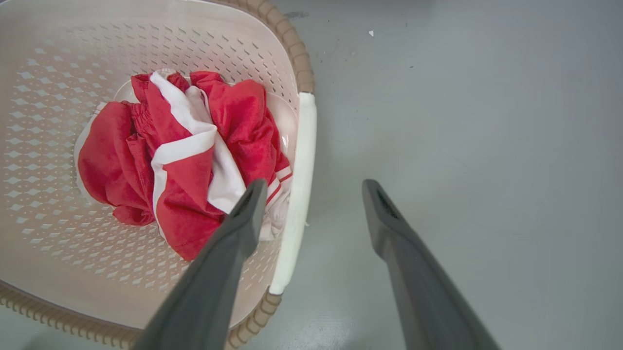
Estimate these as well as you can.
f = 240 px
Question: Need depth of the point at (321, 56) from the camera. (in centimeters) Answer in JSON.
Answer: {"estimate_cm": 29.5}

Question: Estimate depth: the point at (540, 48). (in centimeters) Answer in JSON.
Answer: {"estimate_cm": 27.0}

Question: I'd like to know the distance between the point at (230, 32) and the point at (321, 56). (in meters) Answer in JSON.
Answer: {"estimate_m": 0.135}

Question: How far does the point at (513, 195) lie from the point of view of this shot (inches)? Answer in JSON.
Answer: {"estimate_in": 11.0}

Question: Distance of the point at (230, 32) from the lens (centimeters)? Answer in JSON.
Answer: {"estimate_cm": 19.0}

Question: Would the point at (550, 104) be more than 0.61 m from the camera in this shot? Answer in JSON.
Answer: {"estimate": false}

